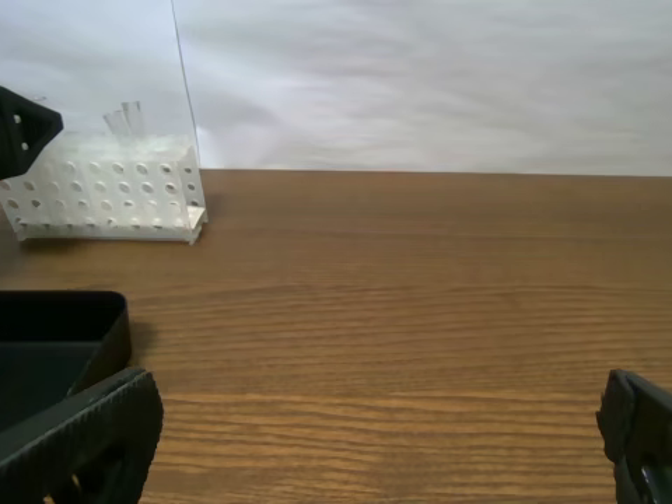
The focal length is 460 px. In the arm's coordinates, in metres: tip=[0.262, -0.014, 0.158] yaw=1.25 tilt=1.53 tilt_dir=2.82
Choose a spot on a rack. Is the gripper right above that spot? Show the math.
Rack: pixel (102, 188)
Where the gripper would land: below the image
Gap right in the image ≈ -0.267 m
Gap up in the image ≈ 0.330 m
Image right, in the arm's axes = (cos(yaw), sin(yaw)) = (cos(1.25), sin(1.25)) = (0.315, 0.949)
Image up, in the arm's axes = (-sin(yaw), cos(yaw)) = (-0.949, 0.315)
Move = gap right × image right + gap up × image up = -0.267 × (0.315, 0.949) + 0.330 × (-0.949, 0.315) = (-0.397, -0.149) m
New position = tip + move = (0.262, -0.014) + (-0.397, -0.149) = (-0.135, -0.163) m
Length of the move = √((-0.397)² + (-0.149)²) = 0.424 m
Lined up (within 0.02 m)? 0.424 ≥ 0.02, so no
